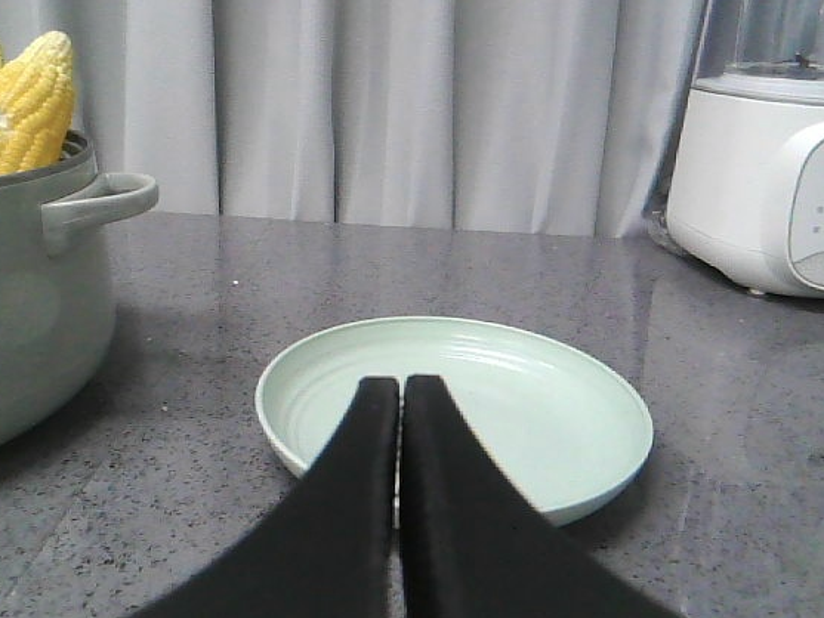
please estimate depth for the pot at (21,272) 0.324 metres
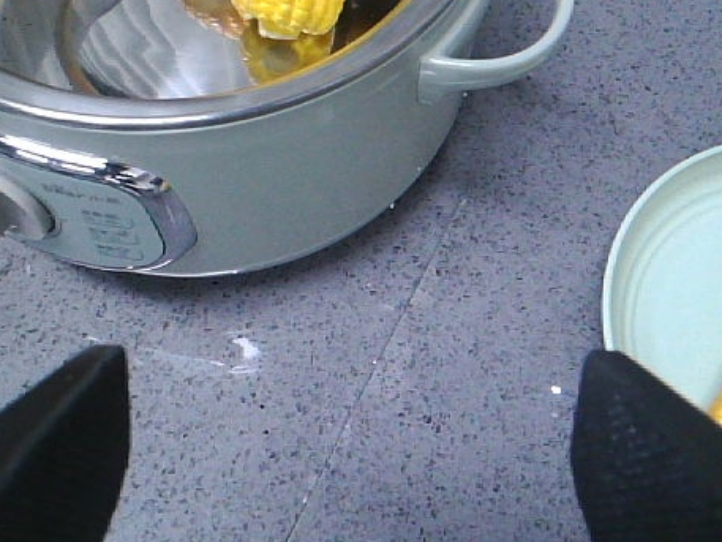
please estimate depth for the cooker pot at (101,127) 0.236 metres
